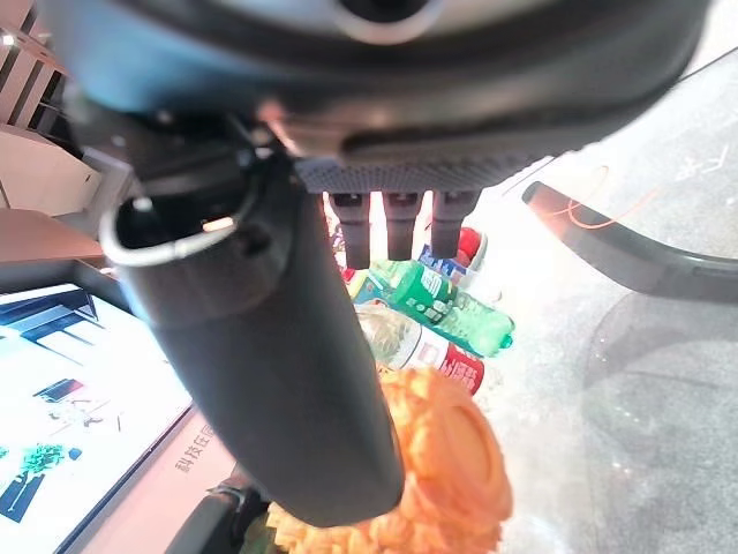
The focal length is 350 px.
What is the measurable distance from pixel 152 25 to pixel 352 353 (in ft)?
0.189

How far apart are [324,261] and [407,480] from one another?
4.80 inches

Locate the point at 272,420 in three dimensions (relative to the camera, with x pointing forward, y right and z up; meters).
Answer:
(0.064, -0.017, -0.024)

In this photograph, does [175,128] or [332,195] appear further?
[332,195]

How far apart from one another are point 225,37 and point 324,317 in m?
0.042

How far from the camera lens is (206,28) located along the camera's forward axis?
0.039 meters

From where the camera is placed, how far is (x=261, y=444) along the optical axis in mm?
65

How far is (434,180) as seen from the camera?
65 millimetres

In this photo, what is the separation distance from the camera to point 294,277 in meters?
0.056

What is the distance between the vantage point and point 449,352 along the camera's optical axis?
384 mm

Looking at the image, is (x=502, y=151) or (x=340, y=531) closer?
(x=502, y=151)

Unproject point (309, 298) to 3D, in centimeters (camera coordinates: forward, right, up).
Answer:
(5.9, -1.0, -0.2)

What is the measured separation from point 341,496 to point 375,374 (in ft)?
0.096

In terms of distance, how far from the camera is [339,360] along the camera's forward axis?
0.067 m

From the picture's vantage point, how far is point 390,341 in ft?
1.240

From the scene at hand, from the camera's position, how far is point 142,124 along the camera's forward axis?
4.8 centimetres

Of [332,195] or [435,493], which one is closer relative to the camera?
[332,195]

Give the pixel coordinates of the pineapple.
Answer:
(444,462)
